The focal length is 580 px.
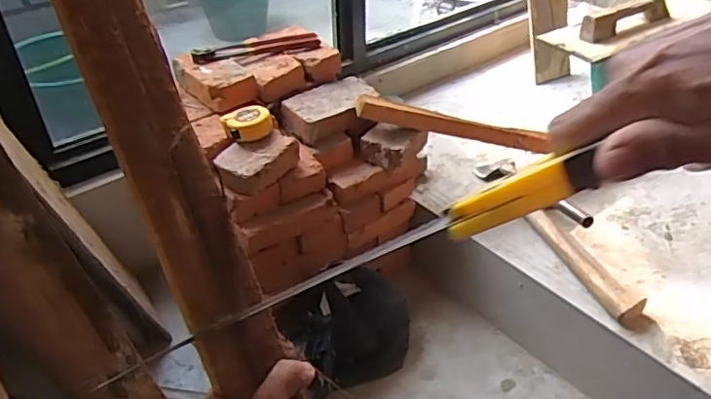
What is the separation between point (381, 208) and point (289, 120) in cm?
21.8

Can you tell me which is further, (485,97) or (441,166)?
(485,97)

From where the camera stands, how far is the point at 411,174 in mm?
1003

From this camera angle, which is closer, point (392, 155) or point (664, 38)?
point (664, 38)

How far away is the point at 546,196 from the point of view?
0.280 m

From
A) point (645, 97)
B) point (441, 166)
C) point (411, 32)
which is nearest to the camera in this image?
point (645, 97)

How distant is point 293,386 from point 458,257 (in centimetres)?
69.8

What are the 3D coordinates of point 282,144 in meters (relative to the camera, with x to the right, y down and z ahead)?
(-0.108, -0.082, 0.857)

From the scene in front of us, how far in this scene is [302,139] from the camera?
3.064ft

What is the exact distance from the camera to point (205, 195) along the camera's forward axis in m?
0.430

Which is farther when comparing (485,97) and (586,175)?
(485,97)

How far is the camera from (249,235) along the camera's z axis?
2.757 ft

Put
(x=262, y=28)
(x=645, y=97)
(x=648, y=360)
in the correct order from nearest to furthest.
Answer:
(x=645, y=97), (x=648, y=360), (x=262, y=28)

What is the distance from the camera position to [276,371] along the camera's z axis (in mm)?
418

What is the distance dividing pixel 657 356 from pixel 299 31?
771 mm

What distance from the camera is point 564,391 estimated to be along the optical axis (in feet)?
3.028

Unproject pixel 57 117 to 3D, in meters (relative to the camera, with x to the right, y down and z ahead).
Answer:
(-0.547, -0.151, 1.060)

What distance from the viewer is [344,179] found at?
3.058 feet

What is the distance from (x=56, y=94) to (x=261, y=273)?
53.0 centimetres

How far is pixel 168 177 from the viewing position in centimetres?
41.7

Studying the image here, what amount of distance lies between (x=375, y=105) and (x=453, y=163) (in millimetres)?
307

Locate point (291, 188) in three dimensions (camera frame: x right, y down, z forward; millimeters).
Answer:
(-98, -17, 886)

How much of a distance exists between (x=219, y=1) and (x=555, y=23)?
36.11 inches
